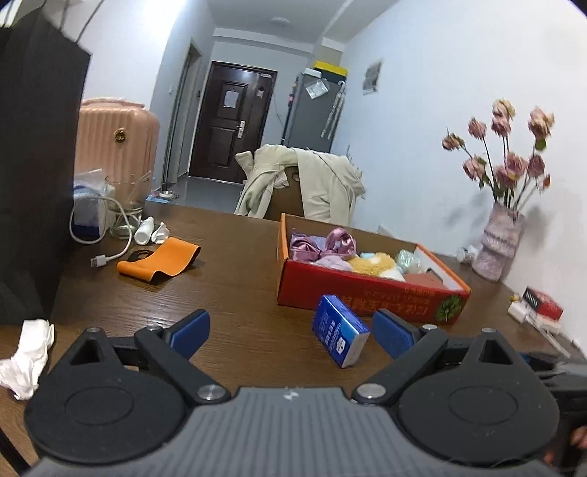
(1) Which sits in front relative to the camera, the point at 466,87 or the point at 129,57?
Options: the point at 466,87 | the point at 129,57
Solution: the point at 466,87
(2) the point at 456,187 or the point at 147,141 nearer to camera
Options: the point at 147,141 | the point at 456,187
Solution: the point at 147,141
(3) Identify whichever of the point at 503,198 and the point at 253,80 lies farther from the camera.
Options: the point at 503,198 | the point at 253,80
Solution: the point at 253,80
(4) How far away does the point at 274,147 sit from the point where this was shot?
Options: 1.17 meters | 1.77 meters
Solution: 1.17 meters
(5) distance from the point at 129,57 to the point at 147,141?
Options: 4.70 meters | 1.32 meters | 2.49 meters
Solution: 2.49 meters
